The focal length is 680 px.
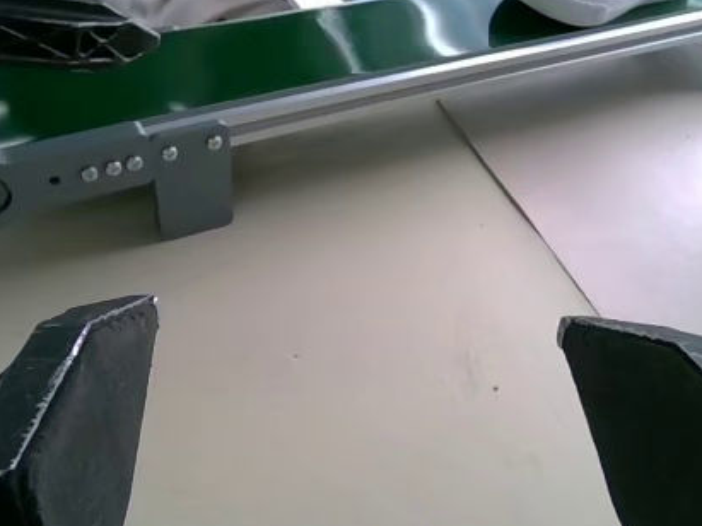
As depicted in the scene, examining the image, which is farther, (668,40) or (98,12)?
(668,40)

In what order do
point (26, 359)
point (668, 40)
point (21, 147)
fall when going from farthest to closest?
point (668, 40) → point (21, 147) → point (26, 359)

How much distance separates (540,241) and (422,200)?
7.1cm

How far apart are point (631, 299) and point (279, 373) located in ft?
0.63

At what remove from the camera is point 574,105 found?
500 mm

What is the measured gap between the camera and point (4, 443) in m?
0.06

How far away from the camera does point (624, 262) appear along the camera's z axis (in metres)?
0.38

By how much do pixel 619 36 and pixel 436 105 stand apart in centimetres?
12.1

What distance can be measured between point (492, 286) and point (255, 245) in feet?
0.42

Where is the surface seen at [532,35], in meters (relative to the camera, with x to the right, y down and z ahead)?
(0.108, -0.137, 0.416)

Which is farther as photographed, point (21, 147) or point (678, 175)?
point (678, 175)

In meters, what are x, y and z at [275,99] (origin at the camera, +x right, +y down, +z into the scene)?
(-0.037, -0.079, 0.332)

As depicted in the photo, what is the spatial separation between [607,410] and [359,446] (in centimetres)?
19.8

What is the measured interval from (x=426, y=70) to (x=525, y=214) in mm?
104

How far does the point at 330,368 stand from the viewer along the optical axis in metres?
0.31

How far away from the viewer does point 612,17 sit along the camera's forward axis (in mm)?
433

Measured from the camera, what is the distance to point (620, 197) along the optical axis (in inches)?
16.81

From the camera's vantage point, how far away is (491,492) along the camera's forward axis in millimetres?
271

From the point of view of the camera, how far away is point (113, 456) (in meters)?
0.08

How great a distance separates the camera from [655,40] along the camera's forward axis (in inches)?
18.11

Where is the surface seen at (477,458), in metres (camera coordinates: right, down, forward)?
(0.053, 0.082, 0.282)

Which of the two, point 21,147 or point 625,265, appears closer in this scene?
point 21,147

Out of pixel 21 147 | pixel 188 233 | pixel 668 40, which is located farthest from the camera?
pixel 668 40
